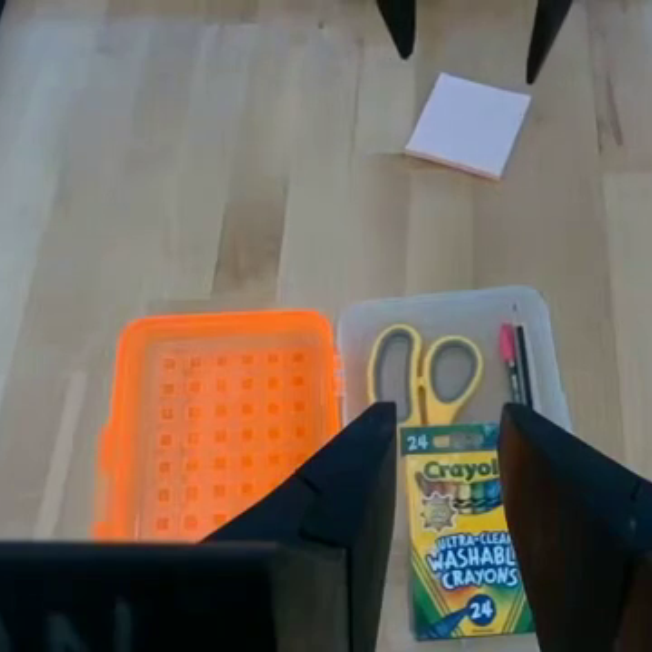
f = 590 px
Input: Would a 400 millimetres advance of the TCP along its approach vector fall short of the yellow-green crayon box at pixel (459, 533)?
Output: Nope.
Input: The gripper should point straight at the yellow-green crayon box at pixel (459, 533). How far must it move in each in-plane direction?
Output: Right 23 millimetres / down 156 millimetres.
